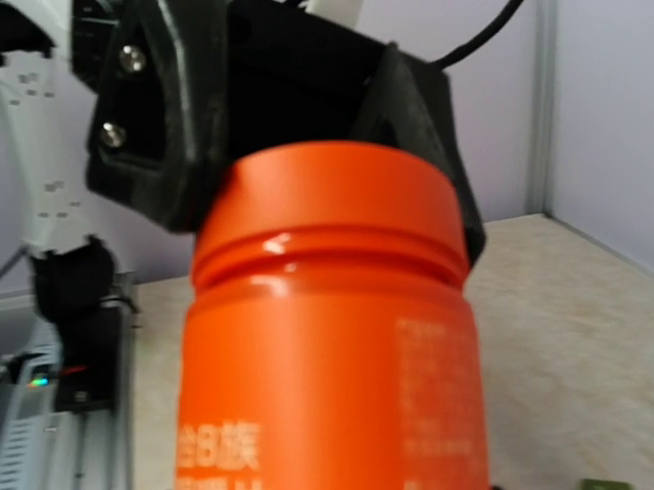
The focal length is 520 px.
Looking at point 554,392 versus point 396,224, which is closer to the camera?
point 396,224

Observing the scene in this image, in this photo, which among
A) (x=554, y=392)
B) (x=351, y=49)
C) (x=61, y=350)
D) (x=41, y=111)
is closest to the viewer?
(x=351, y=49)

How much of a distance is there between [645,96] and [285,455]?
2.655ft

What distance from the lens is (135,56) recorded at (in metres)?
0.122

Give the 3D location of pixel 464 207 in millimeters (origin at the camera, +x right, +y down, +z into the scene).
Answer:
(29, -8, 103)

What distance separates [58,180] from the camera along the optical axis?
1.520 ft

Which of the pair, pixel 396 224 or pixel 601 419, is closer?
pixel 396 224

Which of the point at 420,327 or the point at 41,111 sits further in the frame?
the point at 41,111

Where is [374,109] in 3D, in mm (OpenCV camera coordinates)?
(15, -40, 150)

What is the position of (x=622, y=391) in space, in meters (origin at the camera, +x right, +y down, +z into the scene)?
(0.302, 0.147, 0.469)

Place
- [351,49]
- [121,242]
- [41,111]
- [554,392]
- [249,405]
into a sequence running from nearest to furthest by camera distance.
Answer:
[249,405]
[351,49]
[41,111]
[554,392]
[121,242]

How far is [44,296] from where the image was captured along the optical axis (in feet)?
1.593

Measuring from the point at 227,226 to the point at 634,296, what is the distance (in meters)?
0.703

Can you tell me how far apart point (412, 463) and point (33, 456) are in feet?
1.607

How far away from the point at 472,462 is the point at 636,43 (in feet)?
2.644

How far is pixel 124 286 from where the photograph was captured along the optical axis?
2.432 ft

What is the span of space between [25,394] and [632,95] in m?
0.895

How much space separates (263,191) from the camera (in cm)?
7.7

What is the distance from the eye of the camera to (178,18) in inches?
3.98

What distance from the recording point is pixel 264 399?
0.215ft

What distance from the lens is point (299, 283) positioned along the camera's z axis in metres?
0.070

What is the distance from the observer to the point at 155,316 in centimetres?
65.7
